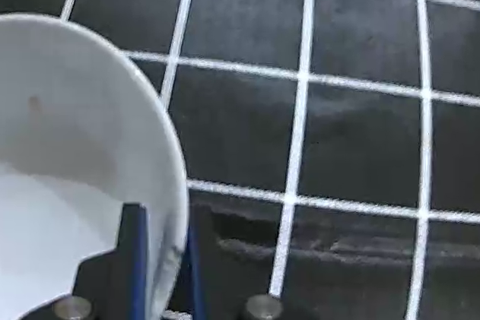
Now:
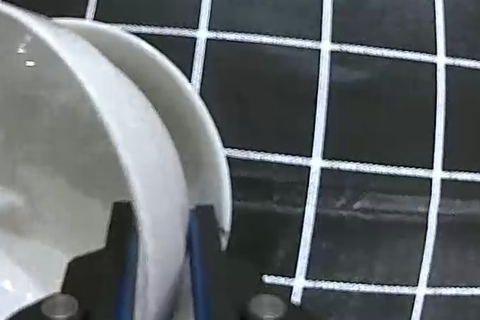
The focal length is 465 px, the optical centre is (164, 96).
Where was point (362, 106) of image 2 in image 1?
[341, 140]
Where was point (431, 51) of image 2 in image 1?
[416, 84]
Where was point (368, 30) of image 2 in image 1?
[350, 60]
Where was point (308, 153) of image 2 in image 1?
[281, 189]
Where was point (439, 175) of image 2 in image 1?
[425, 215]
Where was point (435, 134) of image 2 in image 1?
[421, 171]
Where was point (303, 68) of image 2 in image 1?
[279, 99]
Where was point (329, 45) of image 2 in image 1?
[307, 76]
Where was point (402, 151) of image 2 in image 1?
[385, 189]
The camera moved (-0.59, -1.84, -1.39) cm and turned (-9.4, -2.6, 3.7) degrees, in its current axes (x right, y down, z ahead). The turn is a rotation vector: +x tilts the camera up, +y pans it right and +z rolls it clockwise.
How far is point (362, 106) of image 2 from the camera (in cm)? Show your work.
In image 1: (341, 140)
Lens distortion: too large to triangulate
Depth by eye ≈ 17.0 cm
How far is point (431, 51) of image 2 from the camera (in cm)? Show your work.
In image 1: (416, 84)
Lens distortion: too large to triangulate
Depth by eye ≈ 16.8 cm
